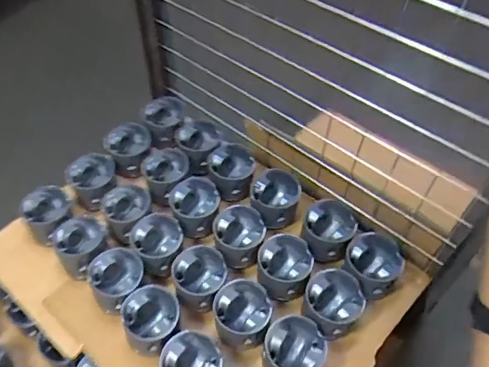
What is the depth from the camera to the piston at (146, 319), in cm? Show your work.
Edge pixels: (150, 284), (150, 355)
Physical size across the line of sight ~ 11.1 cm
Size in the image = 355 - 284 = 71 px
Focal length ~ 470 px
Depth = focal length * physical size / size in the image = 470 * 11.1 / 71 = 73.5 cm
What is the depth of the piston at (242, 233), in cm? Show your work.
Edge pixels: (237, 204), (237, 269)
Physical size across the line of sight ~ 11.6 cm
Size in the image = 269 - 204 = 65 px
Depth = focal length * physical size / size in the image = 470 * 11.6 / 65 = 83.9 cm
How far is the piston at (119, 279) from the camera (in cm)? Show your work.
Edge pixels: (116, 247), (116, 311)
Physical size across the line of sight ~ 10.8 cm
Size in the image = 311 - 247 = 64 px
Depth = focal length * physical size / size in the image = 470 * 10.8 / 64 = 79.3 cm
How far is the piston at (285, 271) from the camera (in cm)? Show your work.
Edge pixels: (283, 233), (283, 301)
Physical size across the line of sight ~ 11.5 cm
Size in the image = 301 - 233 = 68 px
Depth = focal length * physical size / size in the image = 470 * 11.5 / 68 = 79.5 cm
